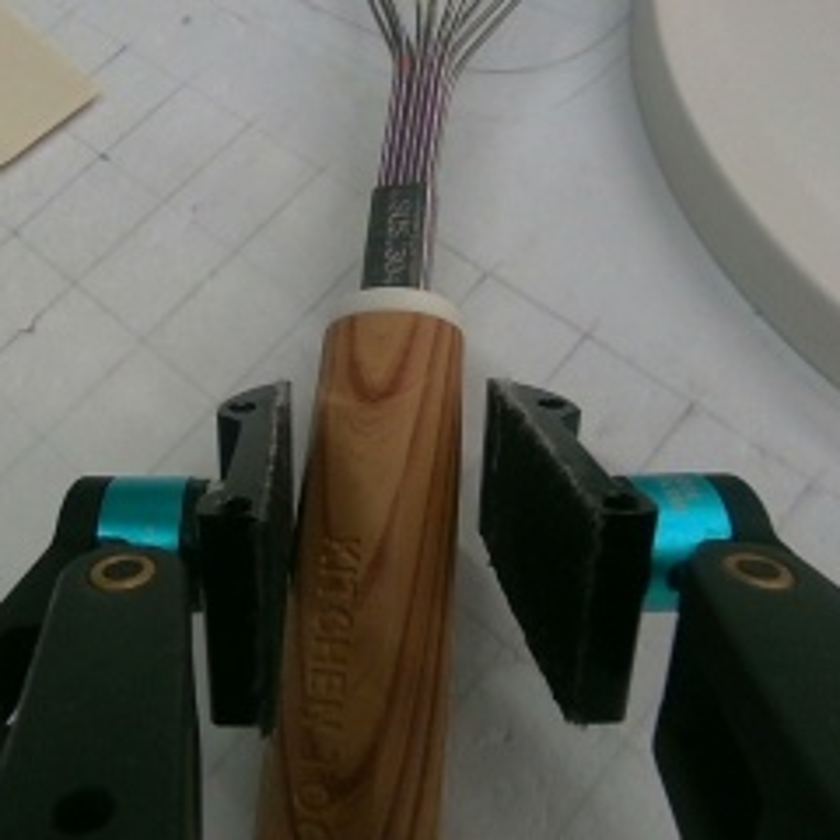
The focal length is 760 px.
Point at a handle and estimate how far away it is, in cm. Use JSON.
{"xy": [355, 761], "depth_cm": 7.4}
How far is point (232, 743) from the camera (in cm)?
10.3
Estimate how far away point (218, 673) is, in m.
0.072
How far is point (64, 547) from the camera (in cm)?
7.4
